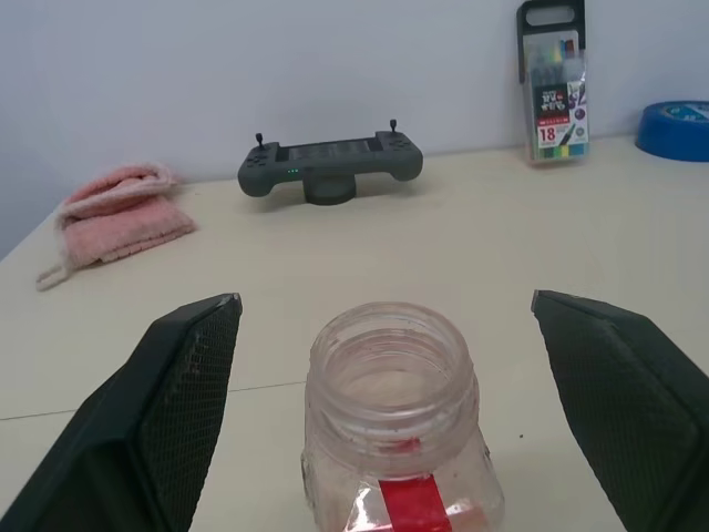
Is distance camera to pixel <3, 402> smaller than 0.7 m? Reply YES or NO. YES
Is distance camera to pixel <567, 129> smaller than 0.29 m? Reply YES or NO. NO
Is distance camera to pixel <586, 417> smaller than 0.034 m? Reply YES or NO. NO
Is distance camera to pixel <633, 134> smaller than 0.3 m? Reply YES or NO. NO
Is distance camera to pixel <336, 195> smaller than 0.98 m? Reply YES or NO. YES
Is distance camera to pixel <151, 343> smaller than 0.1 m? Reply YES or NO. YES
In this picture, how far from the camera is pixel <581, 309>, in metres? 0.083
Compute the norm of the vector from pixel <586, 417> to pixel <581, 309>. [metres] 0.020
